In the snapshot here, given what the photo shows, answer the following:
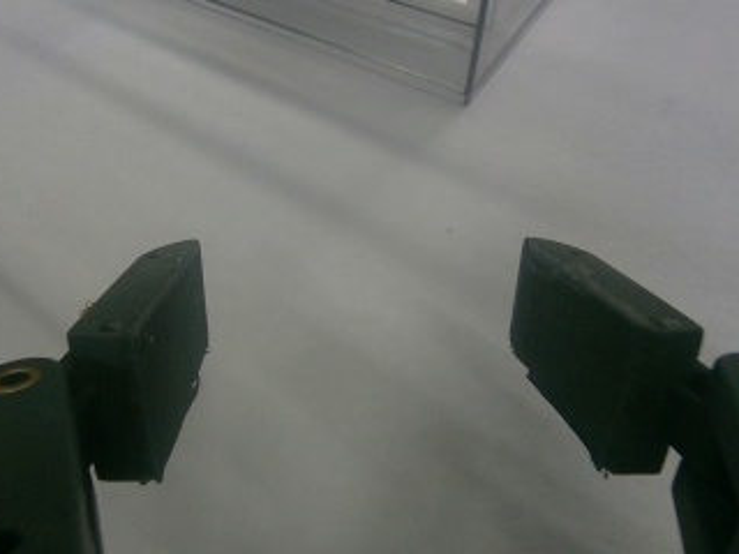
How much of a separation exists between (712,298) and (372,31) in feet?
0.469

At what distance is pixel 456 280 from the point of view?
0.138 meters

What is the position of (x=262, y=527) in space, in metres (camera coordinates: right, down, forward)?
(-0.024, 0.055, 0.109)

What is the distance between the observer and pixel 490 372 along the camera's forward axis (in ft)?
0.413

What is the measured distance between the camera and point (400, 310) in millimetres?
134

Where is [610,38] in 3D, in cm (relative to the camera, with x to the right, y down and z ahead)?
(8.5, -8.5, 18.5)

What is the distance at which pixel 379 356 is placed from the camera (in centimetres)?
12.8

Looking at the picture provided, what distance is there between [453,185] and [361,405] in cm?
7.2

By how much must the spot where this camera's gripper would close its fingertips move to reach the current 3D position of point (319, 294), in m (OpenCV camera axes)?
(-0.012, -0.002, 0.024)

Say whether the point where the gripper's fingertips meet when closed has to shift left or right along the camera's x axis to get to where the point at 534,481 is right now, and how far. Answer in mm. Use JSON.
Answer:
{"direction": "right", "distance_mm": 37}

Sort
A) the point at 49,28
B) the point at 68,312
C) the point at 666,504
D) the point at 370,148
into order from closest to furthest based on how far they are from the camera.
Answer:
the point at 666,504
the point at 68,312
the point at 370,148
the point at 49,28

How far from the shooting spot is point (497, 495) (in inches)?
4.42

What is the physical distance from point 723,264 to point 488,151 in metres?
0.069

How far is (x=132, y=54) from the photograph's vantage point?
19.2 centimetres

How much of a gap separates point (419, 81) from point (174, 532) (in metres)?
0.155

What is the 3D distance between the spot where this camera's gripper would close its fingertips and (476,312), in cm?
3.6

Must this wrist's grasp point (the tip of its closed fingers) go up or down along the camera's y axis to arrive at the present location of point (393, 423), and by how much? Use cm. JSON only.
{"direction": "down", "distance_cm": 2.8}

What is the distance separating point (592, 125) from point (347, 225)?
8.5 cm

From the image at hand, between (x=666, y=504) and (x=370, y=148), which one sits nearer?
(x=666, y=504)

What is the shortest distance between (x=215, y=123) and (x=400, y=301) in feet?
0.305

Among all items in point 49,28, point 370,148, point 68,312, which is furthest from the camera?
point 49,28

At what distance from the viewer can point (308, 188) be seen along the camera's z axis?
15.6cm

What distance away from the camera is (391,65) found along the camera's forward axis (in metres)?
0.181

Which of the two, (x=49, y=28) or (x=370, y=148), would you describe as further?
(x=49, y=28)

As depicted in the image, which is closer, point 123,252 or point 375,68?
point 123,252

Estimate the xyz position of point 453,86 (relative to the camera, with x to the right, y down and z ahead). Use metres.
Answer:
(0.028, -0.065, 0.174)

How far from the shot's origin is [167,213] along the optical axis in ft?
0.499
